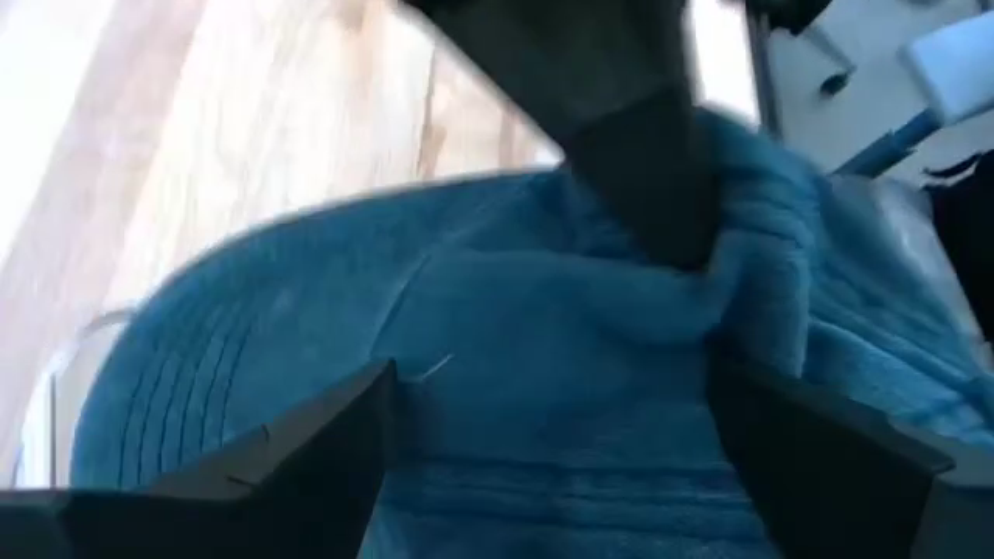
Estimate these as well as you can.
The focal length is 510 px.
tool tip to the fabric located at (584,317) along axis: 7 mm
